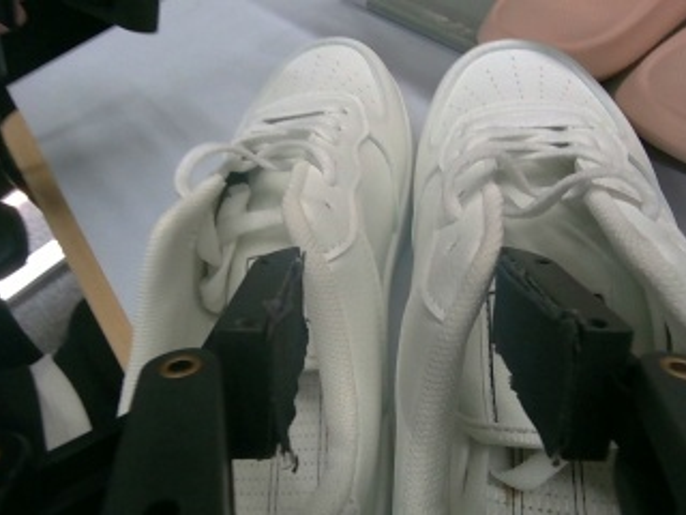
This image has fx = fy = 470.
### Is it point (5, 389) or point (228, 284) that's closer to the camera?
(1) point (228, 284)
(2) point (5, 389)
1

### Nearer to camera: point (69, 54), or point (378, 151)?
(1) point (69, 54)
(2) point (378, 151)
2

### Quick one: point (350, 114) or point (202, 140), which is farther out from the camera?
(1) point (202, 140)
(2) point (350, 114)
1

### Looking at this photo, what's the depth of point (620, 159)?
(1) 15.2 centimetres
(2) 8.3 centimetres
1

